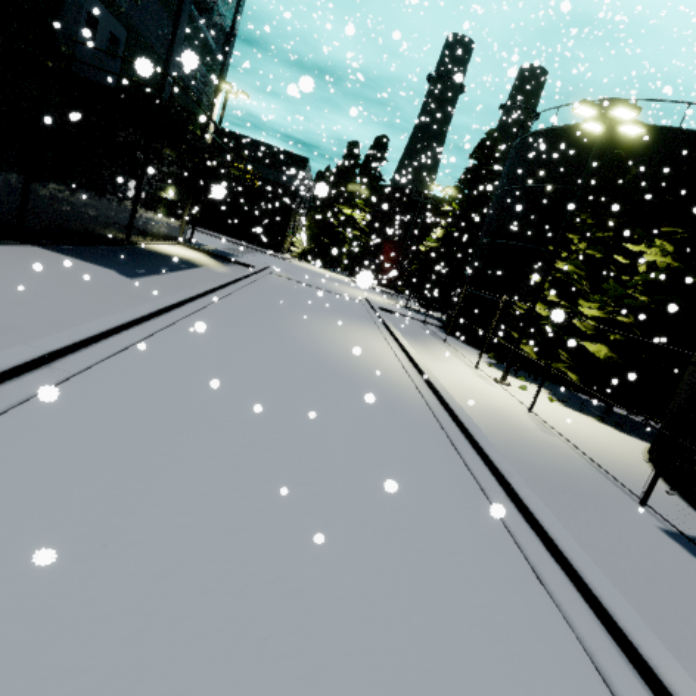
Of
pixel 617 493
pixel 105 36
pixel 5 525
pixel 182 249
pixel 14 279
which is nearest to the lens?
pixel 5 525

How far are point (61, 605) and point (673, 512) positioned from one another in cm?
1061

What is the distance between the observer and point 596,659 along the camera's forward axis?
4456 millimetres

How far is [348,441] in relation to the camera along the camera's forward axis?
310 inches

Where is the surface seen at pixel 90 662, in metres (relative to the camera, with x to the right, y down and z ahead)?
(-1.63, 2.00, 2.99)

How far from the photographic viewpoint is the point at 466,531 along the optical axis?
20.3ft

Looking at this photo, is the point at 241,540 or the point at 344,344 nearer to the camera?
the point at 241,540

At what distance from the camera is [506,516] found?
6.84 meters

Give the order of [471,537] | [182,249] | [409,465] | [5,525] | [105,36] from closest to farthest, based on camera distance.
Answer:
[5,525], [471,537], [409,465], [105,36], [182,249]

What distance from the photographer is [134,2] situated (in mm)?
16712

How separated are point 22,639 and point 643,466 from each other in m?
13.6

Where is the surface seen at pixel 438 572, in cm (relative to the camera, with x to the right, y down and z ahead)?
(99, 245, 511)

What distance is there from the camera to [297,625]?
379 cm

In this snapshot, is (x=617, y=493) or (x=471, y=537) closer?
(x=471, y=537)

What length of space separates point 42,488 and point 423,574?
12.6 feet

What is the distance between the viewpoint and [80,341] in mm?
7716

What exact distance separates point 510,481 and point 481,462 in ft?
3.48

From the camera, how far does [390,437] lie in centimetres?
874

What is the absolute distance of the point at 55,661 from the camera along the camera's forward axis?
294 centimetres

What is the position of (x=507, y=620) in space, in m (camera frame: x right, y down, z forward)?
(1.61, 2.73, 4.71)

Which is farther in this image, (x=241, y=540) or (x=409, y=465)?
(x=409, y=465)

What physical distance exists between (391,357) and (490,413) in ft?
14.6

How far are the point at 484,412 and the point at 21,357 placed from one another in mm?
10738
